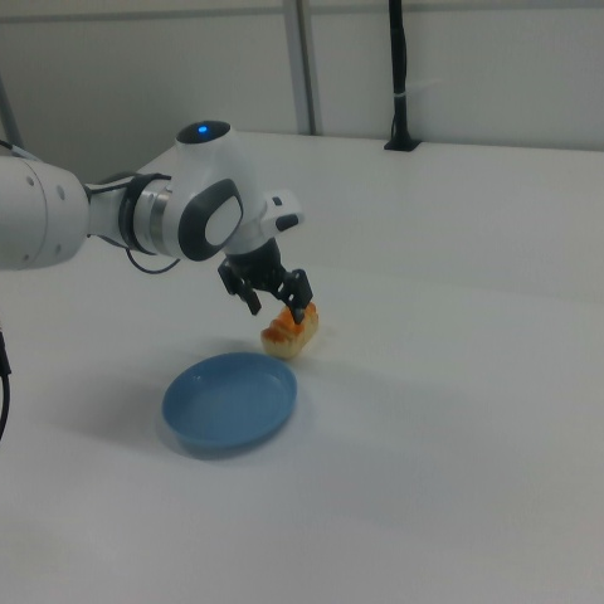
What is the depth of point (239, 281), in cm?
118.7
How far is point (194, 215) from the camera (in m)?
0.909
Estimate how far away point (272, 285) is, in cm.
111.8
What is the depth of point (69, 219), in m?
0.736
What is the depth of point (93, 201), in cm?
92.3
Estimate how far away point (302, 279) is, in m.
1.102
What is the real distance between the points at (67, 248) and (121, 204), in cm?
21.6
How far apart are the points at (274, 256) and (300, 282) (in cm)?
5.3
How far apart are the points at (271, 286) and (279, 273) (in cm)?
2.4
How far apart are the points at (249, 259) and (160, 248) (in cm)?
15.7
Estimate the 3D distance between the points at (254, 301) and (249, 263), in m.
0.143
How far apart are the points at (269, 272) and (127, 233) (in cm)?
22.9
